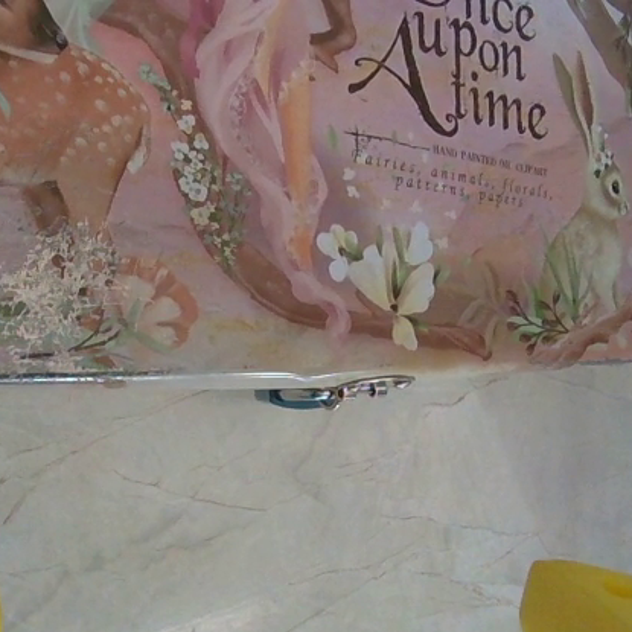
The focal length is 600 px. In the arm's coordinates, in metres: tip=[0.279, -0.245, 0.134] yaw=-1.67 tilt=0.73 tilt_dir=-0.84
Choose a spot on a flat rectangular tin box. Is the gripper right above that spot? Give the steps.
Flat rectangular tin box: pixel (235, 183)
Where the gripper would land: (72, 497)
Gap right in the image ≈ 0.011 m
Gap up in the image ≈ 0.075 m
Image right, in the arm's axes = (cos(yaw), sin(yaw)) = (cos(-1.67), sin(-1.67)) = (-0.099, -0.995)
Image up, in the arm's axes = (-sin(yaw), cos(yaw)) = (0.995, -0.099)
Move = gap right * image right + gap up * image up = 0.011 * (-0.099, -0.995) + 0.075 * (0.995, -0.099) = (0.074, -0.018) m
Goal = tip + move = (0.279, -0.245) + (0.074, -0.018) = (0.353, -0.263) m
Distance to move = sqrt(0.074^2 + (-0.018)^2) = 0.076 m
Lined up (within 0.02 m)? 0.076 >= 0.02, so no
